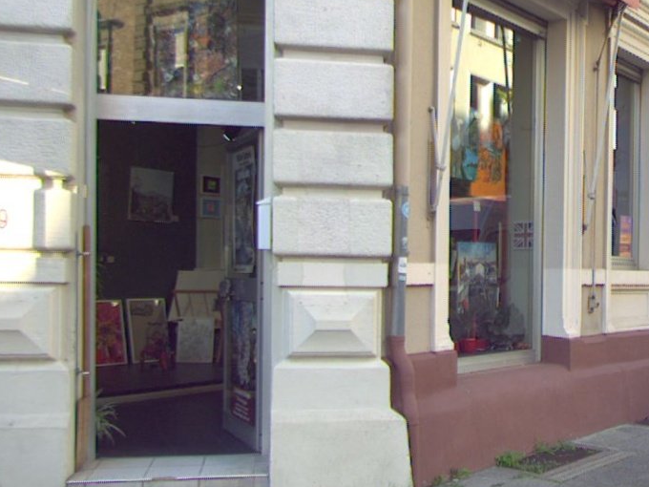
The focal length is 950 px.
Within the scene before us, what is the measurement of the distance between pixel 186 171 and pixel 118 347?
2.10 m

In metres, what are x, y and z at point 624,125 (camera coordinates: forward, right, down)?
(10.16, 3.32, -1.27)

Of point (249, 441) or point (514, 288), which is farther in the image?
point (514, 288)

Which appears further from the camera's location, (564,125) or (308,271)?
(564,125)

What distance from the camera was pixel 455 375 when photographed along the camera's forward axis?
22.0ft

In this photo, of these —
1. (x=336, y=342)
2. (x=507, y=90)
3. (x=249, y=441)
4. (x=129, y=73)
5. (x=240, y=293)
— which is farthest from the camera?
(x=507, y=90)

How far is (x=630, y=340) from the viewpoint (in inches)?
356

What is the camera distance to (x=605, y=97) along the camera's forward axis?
8525 millimetres

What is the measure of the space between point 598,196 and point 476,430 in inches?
115

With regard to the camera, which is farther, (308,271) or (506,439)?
(506,439)

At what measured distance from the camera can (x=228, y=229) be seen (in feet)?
23.8

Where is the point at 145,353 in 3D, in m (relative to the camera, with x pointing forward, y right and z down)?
(11.64, -2.03, 1.26)

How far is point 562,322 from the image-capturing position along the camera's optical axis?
8.22 metres

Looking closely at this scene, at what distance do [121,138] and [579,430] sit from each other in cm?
642

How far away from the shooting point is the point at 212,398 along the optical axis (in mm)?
9120

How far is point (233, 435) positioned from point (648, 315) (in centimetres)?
498

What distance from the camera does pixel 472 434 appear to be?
6649mm

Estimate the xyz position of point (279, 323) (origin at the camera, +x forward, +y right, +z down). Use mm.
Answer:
(6143, -263, 486)

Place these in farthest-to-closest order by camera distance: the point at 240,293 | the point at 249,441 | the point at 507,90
1. the point at 507,90
2. the point at 240,293
3. the point at 249,441

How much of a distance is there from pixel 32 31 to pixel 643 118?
21.1ft

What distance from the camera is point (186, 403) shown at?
28.1ft

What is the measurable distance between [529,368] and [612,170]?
7.58 feet

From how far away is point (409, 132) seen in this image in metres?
6.44
